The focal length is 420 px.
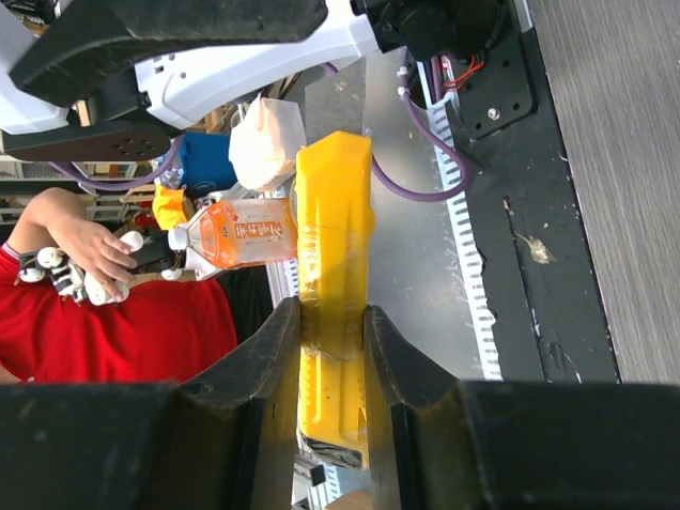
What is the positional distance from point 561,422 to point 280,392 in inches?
2.47

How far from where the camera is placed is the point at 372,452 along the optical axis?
0.341 feet

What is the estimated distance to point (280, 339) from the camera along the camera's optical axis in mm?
98

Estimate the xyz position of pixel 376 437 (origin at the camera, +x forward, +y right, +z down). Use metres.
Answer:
(0.094, 0.008, 0.041)

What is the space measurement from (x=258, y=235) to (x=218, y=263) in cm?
6.9

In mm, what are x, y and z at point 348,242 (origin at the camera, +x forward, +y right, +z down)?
(129, 2, -4)

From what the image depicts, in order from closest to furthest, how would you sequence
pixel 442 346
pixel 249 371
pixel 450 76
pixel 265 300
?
pixel 249 371 → pixel 450 76 → pixel 442 346 → pixel 265 300

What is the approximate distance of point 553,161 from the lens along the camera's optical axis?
0.346 metres

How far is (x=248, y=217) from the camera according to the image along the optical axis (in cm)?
60.6

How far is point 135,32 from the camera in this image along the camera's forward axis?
138 millimetres

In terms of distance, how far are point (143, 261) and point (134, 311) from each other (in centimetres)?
18.8

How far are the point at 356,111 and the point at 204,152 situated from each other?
2125 millimetres

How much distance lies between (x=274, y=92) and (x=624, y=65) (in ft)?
1.656

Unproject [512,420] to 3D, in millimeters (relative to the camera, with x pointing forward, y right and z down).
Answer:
(32, 13, 13)

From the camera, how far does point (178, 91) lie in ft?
1.092

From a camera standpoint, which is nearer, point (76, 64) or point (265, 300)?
point (76, 64)

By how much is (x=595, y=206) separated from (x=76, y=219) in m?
0.891

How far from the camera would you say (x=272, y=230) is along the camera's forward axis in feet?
2.052

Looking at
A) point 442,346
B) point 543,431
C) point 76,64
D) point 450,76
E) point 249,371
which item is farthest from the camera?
point 442,346

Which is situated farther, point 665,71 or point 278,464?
point 665,71

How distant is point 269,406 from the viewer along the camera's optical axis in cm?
7.3

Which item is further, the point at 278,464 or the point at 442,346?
the point at 442,346

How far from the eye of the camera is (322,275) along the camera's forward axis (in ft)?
0.432
